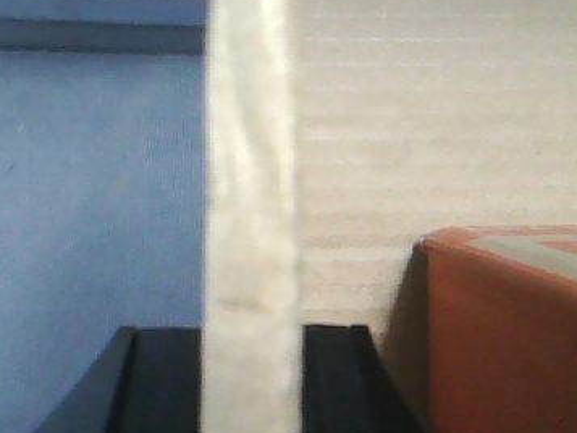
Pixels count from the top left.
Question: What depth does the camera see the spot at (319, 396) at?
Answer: ~3.5 inches

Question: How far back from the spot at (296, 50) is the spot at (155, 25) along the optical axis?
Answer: ~21.8 inches

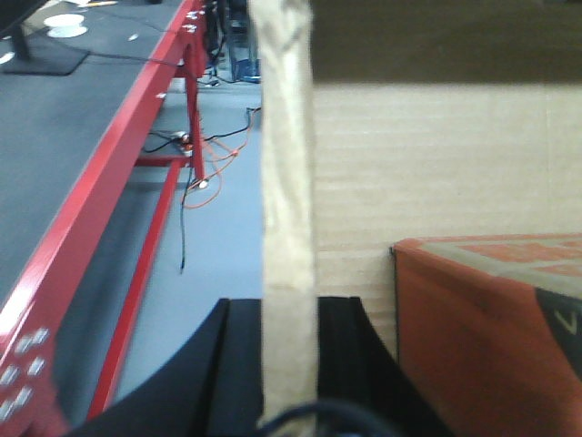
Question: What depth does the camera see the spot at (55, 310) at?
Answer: ~25.7 inches

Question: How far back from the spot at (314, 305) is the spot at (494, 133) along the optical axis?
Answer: ~7.0 inches

